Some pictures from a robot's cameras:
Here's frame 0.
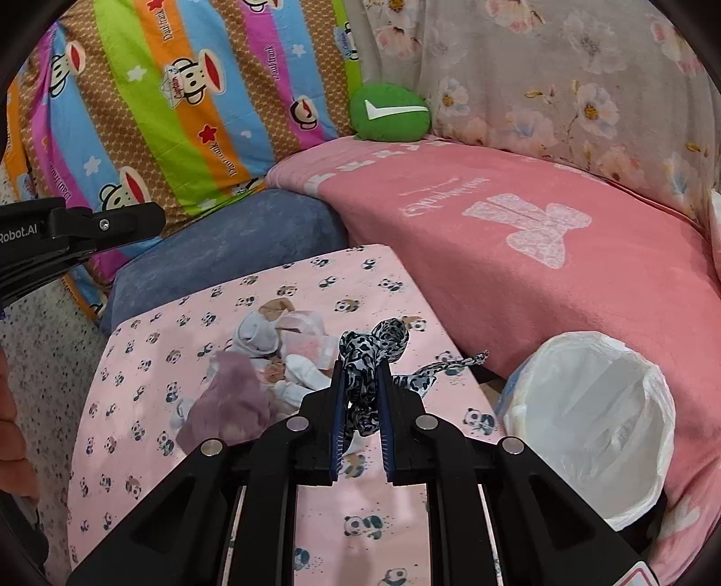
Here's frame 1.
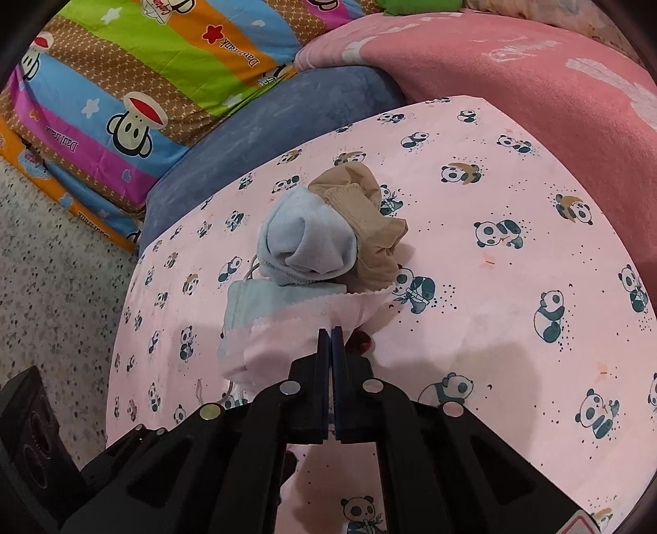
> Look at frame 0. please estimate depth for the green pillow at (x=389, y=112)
967 mm.
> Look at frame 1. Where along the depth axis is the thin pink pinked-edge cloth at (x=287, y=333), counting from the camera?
139 mm.
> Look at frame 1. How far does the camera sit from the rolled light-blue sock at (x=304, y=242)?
114 mm.
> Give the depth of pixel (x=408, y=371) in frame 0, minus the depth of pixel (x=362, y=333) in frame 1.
161 mm.
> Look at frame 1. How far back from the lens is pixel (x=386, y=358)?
139 mm.
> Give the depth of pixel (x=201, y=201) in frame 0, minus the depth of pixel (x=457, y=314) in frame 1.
684 mm.
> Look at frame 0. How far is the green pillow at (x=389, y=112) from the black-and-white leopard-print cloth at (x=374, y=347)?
1177 mm.
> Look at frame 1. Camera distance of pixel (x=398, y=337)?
142 mm.
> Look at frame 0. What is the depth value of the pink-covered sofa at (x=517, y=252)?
373 mm.
